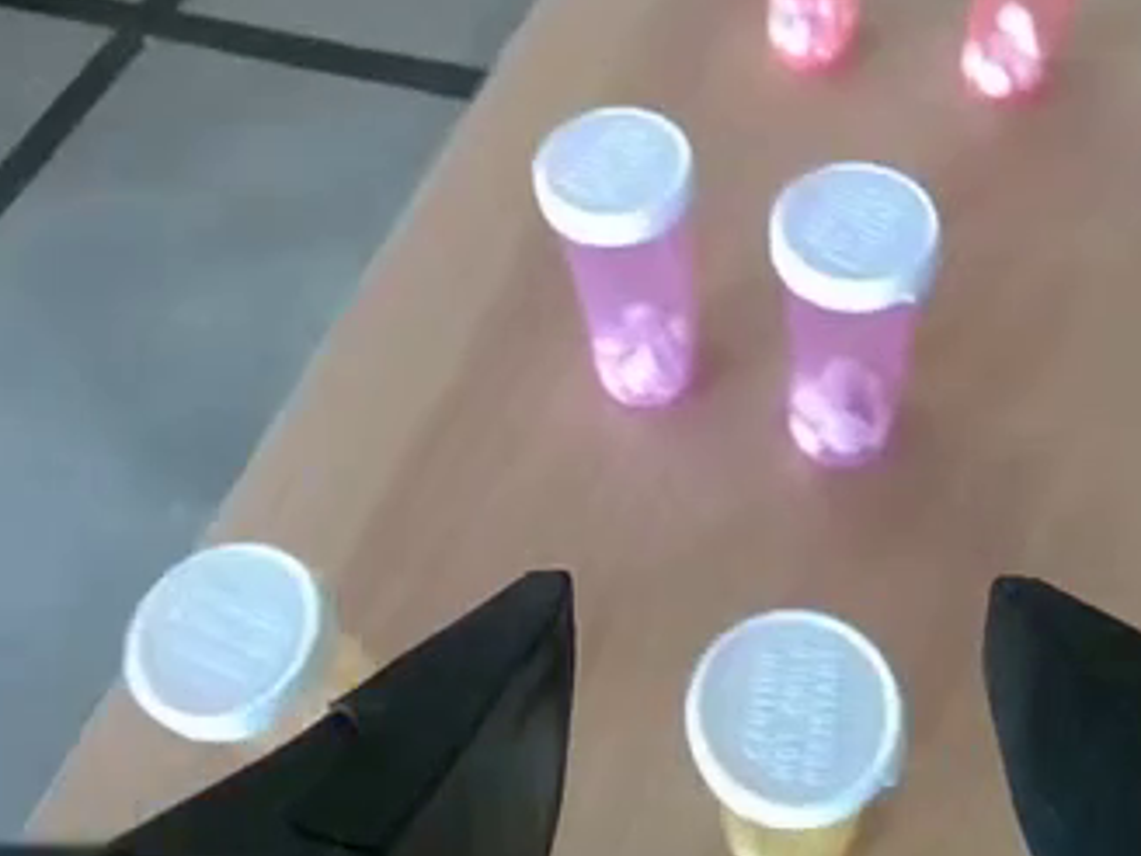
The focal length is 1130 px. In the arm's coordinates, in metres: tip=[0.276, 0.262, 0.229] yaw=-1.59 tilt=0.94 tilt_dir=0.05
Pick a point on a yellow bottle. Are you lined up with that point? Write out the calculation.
Yellow bottle: pixel (794, 746)
Spot straight below the gripper: (808, 737)
Gap right in the picture ≈ -0.002 m
Gap up in the picture ≈ -0.001 m
Picture right, in the arm's axes = (cos(yaw), sin(yaw)) = (cos(-1.59), sin(-1.59)) = (-0.019, -1.000)
Picture up, in the arm's axes = (-sin(yaw), cos(yaw)) = (1.000, -0.019)
Move = gap right × picture right + gap up × picture up = -0.002 × (-0.019, -1.000) + (-0.001) × (1.000, -0.019) = (-0.001, 0.002) m
New position = tip + move = (0.276, 0.262) + (-0.001, 0.002) = (0.275, 0.264) m
Distance to move = √((-0.001)² + 0.002²) = 0.002 m
Lined up (within 0.02 m)? 0.002 < 0.02, so yes
